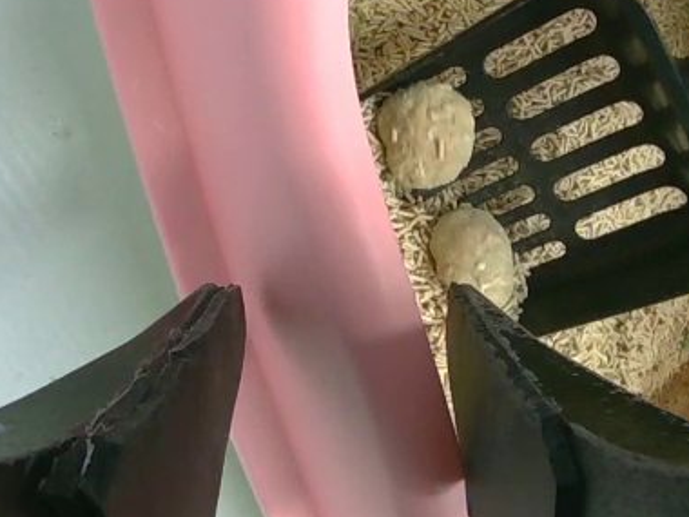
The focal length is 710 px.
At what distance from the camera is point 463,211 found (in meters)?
0.224

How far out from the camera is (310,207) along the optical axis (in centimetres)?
11.1

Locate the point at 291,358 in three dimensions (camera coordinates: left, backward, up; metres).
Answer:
(0.010, -0.133, -0.018)

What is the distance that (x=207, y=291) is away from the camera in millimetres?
135

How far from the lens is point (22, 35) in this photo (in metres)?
0.216

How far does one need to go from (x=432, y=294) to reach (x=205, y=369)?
123mm

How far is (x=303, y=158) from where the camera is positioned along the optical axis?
108 millimetres

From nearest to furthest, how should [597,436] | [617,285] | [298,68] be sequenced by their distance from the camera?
[597,436] → [298,68] → [617,285]

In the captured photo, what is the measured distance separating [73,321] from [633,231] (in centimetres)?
17.9

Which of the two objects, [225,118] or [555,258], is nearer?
[225,118]

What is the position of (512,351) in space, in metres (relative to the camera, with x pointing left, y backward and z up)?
(-0.024, -0.104, -0.013)

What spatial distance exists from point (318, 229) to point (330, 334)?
1.9 centimetres

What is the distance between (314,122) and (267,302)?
0.039m

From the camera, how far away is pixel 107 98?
229 millimetres

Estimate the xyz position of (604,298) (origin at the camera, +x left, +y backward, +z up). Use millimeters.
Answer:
(-78, -213, -12)

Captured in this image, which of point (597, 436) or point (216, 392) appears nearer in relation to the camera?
point (597, 436)

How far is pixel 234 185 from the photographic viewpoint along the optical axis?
0.410ft

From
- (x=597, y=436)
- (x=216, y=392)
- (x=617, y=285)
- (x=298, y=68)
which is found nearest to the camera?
(x=597, y=436)

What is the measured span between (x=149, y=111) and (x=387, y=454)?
0.079 meters

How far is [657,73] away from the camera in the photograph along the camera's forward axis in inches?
6.98

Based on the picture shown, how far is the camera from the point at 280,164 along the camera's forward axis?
4.39 inches

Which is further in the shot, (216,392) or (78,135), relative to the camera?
(78,135)

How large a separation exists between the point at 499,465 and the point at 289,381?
0.167ft
